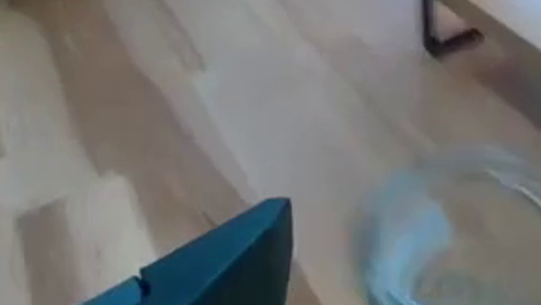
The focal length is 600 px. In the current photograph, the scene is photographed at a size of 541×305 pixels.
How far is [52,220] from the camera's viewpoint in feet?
0.884

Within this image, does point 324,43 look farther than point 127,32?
No

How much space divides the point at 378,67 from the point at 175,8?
13.6cm

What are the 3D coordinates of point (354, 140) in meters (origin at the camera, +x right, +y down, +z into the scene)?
(0.038, -0.005, 0.268)

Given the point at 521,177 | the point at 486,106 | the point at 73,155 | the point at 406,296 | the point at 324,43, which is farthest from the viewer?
the point at 324,43

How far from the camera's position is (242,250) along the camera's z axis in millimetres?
85

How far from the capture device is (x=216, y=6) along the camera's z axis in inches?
14.44

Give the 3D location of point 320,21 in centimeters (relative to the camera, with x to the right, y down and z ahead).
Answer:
(2.9, -7.3, 33.8)

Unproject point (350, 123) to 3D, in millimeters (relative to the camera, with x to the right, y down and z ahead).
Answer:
(37, -13, 276)

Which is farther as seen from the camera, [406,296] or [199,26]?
[199,26]

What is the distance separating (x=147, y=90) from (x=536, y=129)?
190mm

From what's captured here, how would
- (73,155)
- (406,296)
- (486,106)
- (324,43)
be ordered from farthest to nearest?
(324,43)
(73,155)
(486,106)
(406,296)

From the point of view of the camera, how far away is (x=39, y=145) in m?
0.305

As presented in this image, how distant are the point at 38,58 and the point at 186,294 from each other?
0.313 m

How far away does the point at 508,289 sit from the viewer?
20.2 centimetres

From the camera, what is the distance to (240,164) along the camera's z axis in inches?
10.70

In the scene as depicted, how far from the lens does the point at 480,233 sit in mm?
220

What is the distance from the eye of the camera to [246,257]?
8.6 cm

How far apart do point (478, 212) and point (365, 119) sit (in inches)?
2.85

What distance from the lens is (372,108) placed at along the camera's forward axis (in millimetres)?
281

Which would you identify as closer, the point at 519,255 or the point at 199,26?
the point at 519,255

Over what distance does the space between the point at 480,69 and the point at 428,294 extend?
129 mm

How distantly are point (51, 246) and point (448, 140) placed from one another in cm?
16.5
